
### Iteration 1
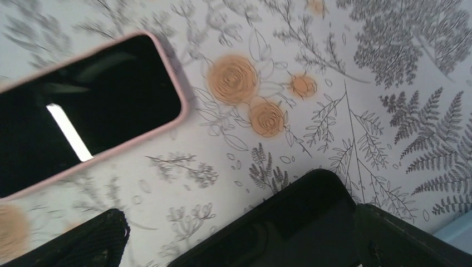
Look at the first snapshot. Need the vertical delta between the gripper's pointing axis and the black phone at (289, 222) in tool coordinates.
6.3 centimeters down

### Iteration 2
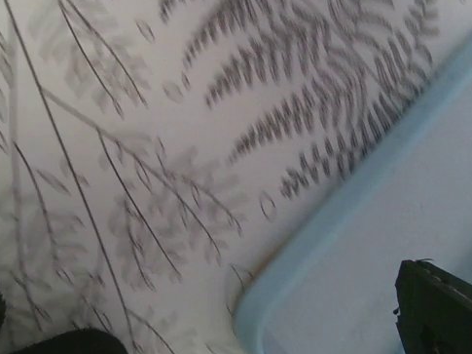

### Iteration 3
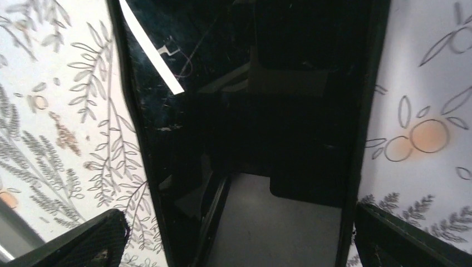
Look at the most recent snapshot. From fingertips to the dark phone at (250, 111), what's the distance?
Roughly 4.4 centimeters
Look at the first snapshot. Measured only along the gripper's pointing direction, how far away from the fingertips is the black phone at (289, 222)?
Roughly 6.2 centimeters
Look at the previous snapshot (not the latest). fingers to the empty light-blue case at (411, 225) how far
Roughly 9.5 centimeters
